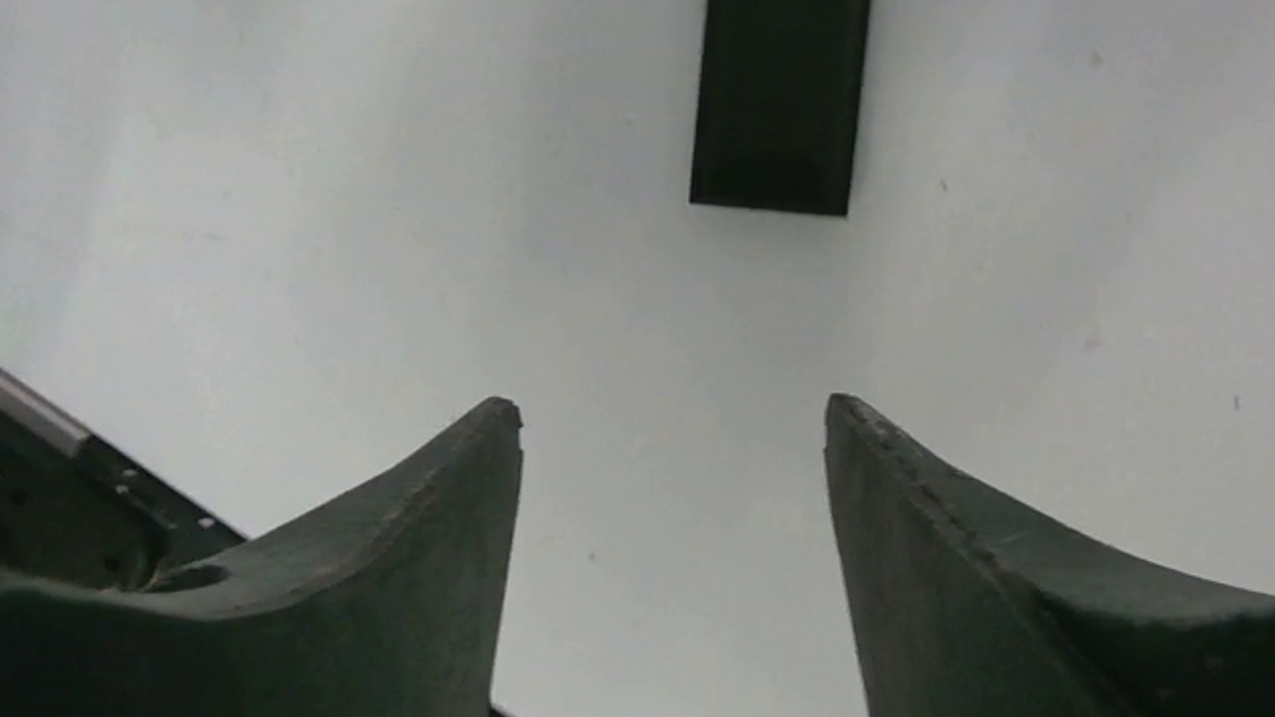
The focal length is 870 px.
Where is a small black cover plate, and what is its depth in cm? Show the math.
Position in the image: (790, 5)
Edge pixels: (703, 74), (858, 88)
Apparent size = sqrt((858 - 703)**2 + (88 - 74)**2) = 156 px
Actual size ~ 3.8 cm
Distance = focal length * actual size / apparent size = 870 * 3.8 / 156 = 21.2 cm
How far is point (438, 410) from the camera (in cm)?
25.1
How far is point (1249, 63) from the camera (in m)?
0.193
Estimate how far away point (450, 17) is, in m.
0.236
